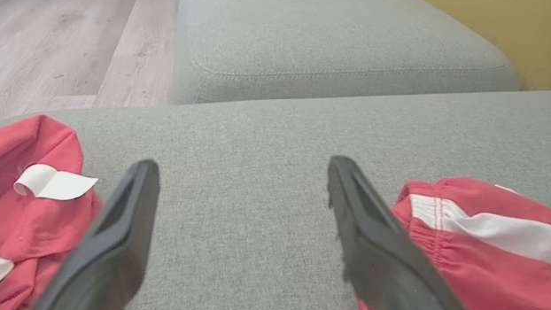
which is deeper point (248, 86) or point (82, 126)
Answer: point (248, 86)
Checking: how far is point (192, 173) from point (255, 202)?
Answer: approximately 6.5 centimeters
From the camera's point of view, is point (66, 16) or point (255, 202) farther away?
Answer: point (66, 16)
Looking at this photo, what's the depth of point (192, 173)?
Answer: approximately 35.7 centimeters
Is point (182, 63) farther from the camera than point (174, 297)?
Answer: yes
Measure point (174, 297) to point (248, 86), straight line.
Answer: approximately 42.8 centimeters
